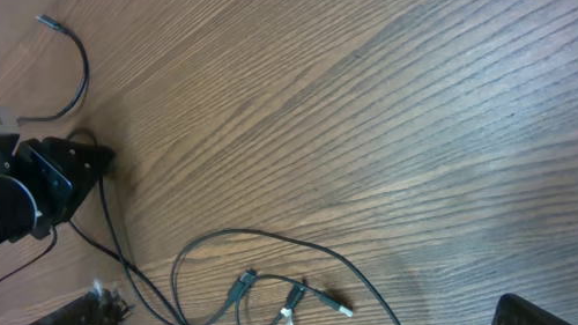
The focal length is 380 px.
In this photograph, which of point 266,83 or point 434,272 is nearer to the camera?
point 434,272

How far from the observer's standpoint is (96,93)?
494mm

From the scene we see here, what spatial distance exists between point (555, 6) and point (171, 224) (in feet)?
1.323

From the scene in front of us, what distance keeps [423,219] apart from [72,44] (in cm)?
49.7

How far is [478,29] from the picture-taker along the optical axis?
0.258 meters

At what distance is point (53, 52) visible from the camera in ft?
1.774

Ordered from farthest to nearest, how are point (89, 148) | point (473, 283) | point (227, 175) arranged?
point (89, 148), point (227, 175), point (473, 283)

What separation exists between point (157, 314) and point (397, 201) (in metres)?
0.329

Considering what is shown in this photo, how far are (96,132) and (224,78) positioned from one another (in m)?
0.222

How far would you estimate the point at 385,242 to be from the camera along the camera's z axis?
0.301 m

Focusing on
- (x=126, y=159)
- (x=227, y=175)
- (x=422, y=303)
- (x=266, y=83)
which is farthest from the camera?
(x=126, y=159)

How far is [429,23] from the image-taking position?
0.276 m

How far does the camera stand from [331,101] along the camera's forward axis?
12.63 inches

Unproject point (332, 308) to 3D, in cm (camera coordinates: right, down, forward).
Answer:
(3.9, 13.0, 33.0)

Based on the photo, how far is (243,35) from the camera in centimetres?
36.7

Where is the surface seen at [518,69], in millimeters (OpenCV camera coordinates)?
(156, -63, 246)

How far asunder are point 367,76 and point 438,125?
0.229 feet

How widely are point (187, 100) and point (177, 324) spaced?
0.257 m

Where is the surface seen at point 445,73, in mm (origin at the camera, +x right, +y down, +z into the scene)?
(116, -66, 271)

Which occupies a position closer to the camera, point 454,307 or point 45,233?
point 454,307

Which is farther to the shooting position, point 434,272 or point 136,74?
point 136,74

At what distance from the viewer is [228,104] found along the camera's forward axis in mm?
381

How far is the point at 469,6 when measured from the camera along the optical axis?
26.0 cm
